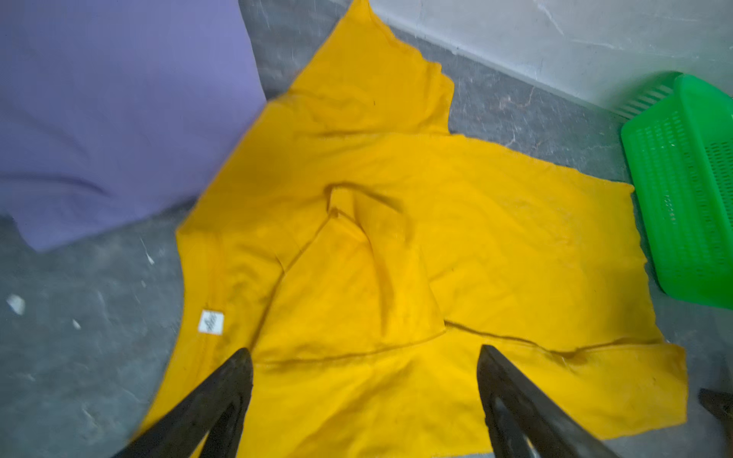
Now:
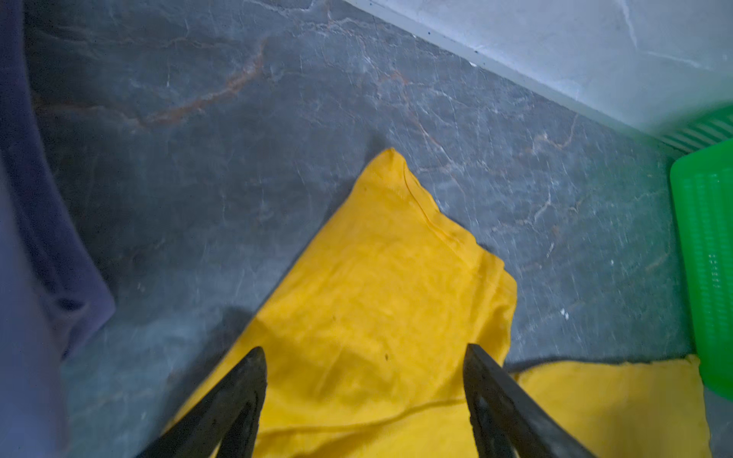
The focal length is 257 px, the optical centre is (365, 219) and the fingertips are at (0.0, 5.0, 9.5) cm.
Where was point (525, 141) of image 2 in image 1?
[493, 100]
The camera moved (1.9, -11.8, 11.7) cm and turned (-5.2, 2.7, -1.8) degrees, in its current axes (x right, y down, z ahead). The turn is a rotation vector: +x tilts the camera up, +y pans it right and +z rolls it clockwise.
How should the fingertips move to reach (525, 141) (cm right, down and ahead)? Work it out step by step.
Same point in image 1: (493, 100)
Lens distortion: small, but non-square pixels can throw off triangulation
Estimated depth ~ 24.8 cm
Right of the camera ~ 15.4 cm
Down from the camera ~ -7.0 cm
Offset = (right, down, depth) - fingertips = (15.4, -7.0, 24.8) - (0.0, 5.0, 9.5) = (15.4, -12.0, 15.3) cm
Between the fingers? no
